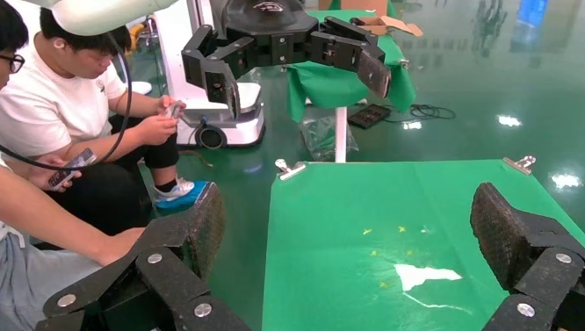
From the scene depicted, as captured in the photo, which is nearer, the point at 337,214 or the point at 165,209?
the point at 337,214

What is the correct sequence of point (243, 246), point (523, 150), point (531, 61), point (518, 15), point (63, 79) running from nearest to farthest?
1. point (63, 79)
2. point (243, 246)
3. point (523, 150)
4. point (531, 61)
5. point (518, 15)

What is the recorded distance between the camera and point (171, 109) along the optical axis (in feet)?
4.776

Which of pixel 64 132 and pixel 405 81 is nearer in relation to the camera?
pixel 64 132

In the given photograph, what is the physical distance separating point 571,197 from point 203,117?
217.5 centimetres

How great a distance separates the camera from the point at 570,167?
2172 mm

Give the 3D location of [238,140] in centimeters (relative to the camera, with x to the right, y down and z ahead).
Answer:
(-34.8, -16.1, 255.4)

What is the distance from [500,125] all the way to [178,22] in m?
2.230

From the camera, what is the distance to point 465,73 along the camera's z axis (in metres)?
3.414

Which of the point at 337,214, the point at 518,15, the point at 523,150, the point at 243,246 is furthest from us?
the point at 518,15

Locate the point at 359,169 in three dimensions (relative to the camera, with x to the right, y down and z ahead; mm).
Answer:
(165, 9, 926)

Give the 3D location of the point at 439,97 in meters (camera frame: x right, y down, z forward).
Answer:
(1.207, -0.554, 3.057)

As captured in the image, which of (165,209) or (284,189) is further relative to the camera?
(165,209)

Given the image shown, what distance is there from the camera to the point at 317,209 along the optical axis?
807mm

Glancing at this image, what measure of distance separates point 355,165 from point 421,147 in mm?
1718

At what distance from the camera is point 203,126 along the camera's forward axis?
2.469m

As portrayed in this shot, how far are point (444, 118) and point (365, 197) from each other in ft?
7.327

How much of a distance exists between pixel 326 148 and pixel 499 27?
330.0 cm

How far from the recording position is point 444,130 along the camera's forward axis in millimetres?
2640

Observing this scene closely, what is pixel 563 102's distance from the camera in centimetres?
284.7

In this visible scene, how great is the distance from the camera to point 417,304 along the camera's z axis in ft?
1.929

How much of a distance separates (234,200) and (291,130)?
2.757 ft

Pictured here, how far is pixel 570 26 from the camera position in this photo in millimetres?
4283
